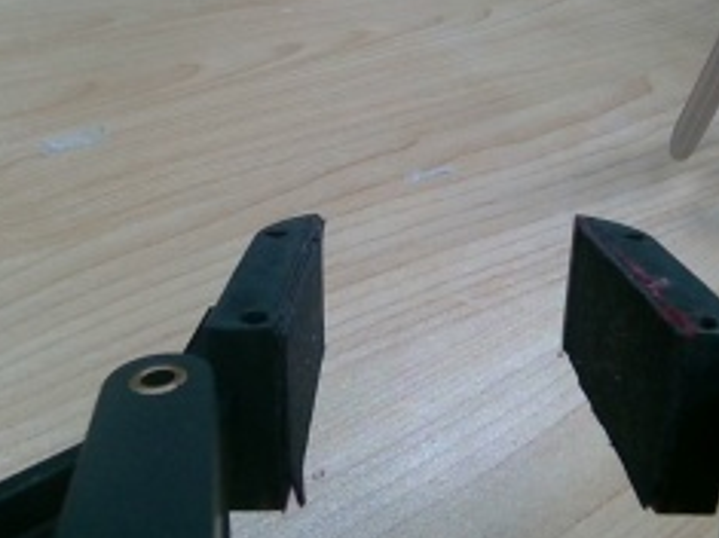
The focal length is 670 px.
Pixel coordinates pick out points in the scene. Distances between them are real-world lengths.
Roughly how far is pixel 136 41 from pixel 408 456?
0.768ft

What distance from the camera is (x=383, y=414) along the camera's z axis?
0.160m

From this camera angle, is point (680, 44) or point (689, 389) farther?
point (680, 44)

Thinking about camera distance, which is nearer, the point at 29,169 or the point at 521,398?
the point at 521,398

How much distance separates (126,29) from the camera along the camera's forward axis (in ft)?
1.008

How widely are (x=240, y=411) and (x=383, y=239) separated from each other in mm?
134

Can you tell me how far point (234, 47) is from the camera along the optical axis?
300 millimetres

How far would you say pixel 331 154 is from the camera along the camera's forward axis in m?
0.239

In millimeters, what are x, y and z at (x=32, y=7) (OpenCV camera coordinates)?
(-157, -126, 317)

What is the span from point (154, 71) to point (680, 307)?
0.252 m

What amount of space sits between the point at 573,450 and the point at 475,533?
0.033 metres

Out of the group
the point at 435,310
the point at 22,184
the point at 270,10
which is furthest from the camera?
the point at 270,10

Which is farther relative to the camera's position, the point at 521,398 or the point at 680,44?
the point at 680,44

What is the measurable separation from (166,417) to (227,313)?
1.6cm

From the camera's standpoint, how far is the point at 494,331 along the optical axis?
18.1 cm

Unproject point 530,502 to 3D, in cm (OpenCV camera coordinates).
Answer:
(3.7, 5.0, 14.5)

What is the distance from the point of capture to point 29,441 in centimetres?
15.0

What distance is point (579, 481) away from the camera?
14.9 centimetres

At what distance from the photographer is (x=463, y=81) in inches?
11.39

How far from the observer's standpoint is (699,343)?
2.76 inches

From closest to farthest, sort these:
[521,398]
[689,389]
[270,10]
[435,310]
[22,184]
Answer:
[689,389]
[521,398]
[435,310]
[22,184]
[270,10]

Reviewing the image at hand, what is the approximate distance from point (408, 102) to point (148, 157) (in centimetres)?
10.6

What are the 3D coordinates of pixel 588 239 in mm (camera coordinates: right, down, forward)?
(33, -4, 94)
